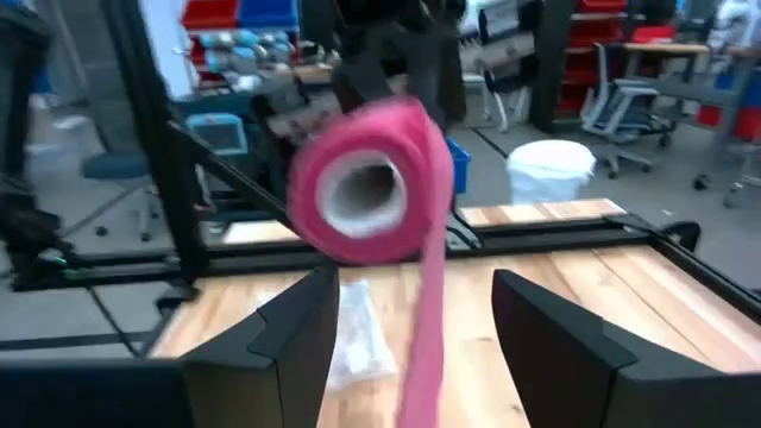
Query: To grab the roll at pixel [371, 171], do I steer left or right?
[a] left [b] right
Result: [a]
